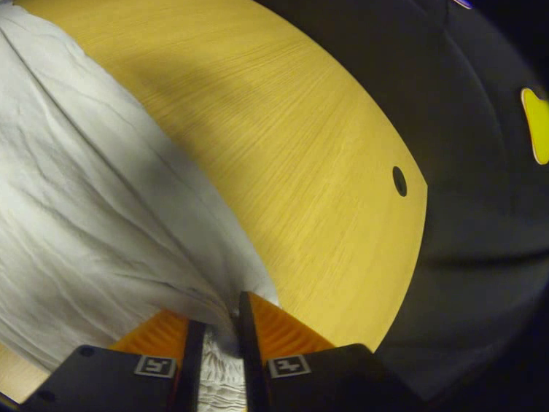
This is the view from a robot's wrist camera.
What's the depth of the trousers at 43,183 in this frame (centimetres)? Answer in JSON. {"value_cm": 8}
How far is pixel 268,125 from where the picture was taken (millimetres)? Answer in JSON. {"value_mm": 192}
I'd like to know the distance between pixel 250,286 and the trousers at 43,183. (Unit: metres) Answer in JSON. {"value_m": 0.15}
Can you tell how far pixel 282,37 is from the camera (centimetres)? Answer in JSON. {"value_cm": 25}
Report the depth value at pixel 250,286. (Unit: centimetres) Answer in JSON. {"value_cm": 15}
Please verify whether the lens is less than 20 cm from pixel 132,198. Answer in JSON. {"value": true}
